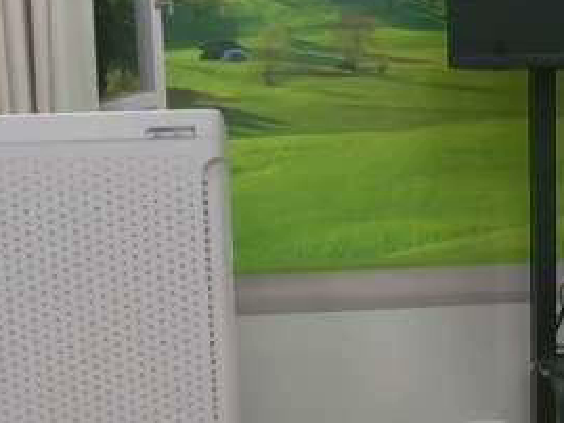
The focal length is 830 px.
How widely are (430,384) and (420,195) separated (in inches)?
15.94

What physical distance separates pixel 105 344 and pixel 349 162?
28.66 inches

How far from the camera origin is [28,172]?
121.0 centimetres

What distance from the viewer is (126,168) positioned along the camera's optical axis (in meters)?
1.213

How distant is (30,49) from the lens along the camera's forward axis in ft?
5.251

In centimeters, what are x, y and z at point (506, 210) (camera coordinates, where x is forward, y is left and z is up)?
(174.6, -47.5, 0.0)

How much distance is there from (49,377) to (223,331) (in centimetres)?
26.4

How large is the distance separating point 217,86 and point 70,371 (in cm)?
74.3

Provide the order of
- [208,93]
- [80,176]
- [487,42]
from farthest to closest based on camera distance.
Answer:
[208,93], [487,42], [80,176]

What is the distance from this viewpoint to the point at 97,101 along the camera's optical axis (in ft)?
5.448

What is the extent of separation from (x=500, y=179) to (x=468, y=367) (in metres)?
0.407

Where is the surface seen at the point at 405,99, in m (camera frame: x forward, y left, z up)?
(1.745, -0.258, 0.229)

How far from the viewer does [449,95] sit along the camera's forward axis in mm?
1745

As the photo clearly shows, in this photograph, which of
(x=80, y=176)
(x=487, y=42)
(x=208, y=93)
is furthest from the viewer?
(x=208, y=93)

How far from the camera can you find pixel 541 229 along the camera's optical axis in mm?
1608

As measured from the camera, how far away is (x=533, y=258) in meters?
1.623

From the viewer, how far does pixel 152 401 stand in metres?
1.215

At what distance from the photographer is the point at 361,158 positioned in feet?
5.724

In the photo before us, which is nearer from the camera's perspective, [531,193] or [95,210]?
[95,210]

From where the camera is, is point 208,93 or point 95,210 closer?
point 95,210

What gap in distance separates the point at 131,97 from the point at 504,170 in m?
0.787

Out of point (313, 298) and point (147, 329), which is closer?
point (147, 329)

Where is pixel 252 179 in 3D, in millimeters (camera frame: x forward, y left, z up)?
(1743, 60, 64)
